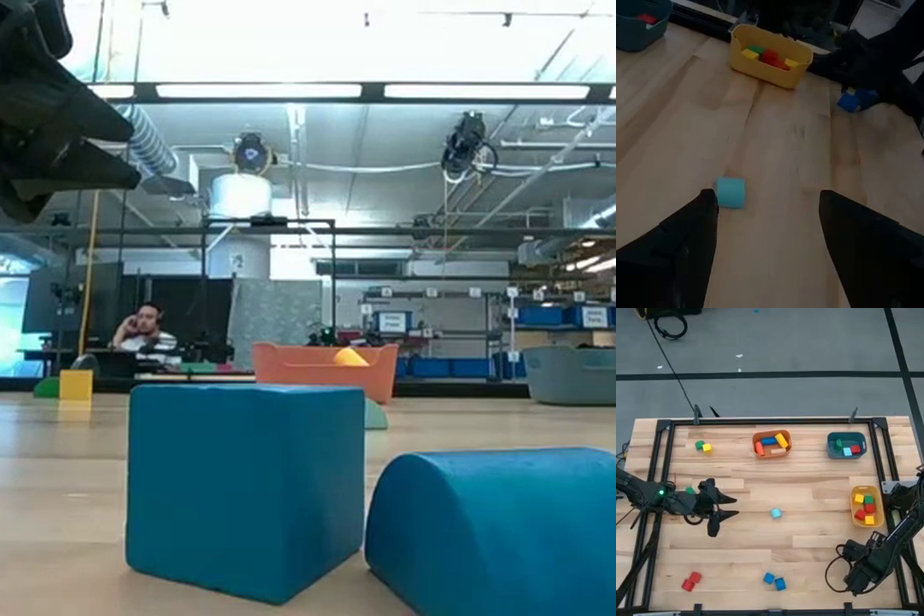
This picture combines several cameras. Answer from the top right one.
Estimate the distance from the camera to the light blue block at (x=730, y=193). 285 millimeters.
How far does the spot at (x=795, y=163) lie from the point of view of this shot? 378 millimeters.
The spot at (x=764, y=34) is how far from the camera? 547 millimeters.
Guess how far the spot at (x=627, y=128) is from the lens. 323 millimeters.
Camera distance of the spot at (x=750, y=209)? 297 millimeters.
